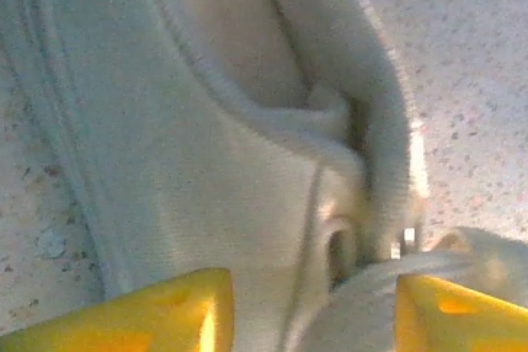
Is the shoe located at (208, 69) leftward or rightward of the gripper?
left
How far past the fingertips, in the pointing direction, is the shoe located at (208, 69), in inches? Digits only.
1.2
